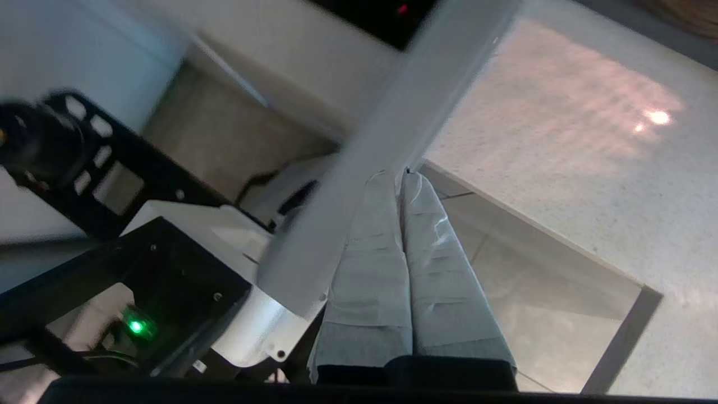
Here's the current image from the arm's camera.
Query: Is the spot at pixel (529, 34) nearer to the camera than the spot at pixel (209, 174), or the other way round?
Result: the spot at pixel (529, 34)
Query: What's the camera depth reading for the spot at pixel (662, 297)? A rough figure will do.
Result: 0.43 m
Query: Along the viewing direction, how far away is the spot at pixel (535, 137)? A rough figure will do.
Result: 0.43 m
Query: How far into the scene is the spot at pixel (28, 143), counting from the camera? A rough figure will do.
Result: 0.45 m
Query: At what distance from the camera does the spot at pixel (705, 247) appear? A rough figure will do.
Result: 0.42 m
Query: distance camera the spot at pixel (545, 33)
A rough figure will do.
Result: 0.43 m
